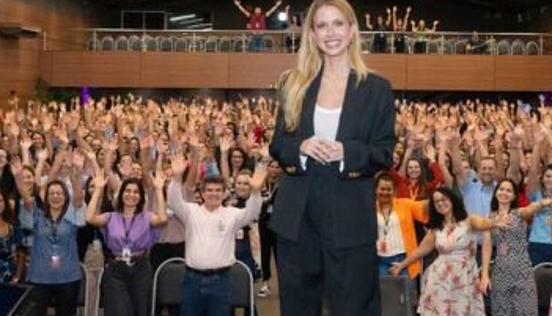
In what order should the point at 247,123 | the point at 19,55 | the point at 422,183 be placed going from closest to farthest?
the point at 422,183, the point at 247,123, the point at 19,55

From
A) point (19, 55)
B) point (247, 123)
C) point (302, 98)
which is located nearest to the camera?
point (302, 98)

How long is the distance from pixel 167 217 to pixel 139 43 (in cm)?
2245

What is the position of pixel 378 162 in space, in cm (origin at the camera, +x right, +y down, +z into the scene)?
(36, 2, 339)

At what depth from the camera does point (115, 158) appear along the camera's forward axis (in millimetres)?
10631

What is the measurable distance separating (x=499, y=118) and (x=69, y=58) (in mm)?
17106

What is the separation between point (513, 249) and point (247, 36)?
22983 mm

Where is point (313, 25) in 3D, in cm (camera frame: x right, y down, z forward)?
(14, -47, 350)

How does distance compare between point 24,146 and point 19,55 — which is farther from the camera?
point 19,55

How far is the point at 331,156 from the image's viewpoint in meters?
3.30

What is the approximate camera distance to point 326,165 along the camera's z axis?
344 centimetres

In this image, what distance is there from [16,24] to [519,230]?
70.0ft

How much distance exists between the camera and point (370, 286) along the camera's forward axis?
3456 millimetres

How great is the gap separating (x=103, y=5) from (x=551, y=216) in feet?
106

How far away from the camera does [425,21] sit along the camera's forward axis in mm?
41031

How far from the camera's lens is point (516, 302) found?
6.93 meters

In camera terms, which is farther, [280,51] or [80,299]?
[280,51]

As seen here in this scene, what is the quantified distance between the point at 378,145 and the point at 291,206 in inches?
14.7

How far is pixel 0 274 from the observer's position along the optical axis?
23.2 ft

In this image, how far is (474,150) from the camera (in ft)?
38.2

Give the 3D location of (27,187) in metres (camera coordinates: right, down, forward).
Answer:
(-2.10, 0.25, 8.33)

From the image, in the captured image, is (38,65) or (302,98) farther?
(38,65)

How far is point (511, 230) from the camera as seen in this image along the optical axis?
7.07m
